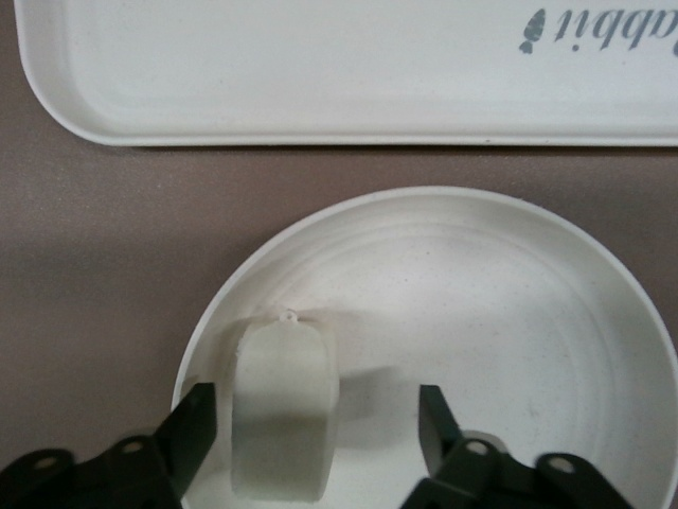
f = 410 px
**Question:** If the camera panned right, would the plate @ (471, 292)'s distance from the centre of the view grow?
**Answer:** no

**Question:** Splitting the image down the middle, would the left piece hold less or more of the tray @ (149, 71) than the right piece?
**Answer:** more

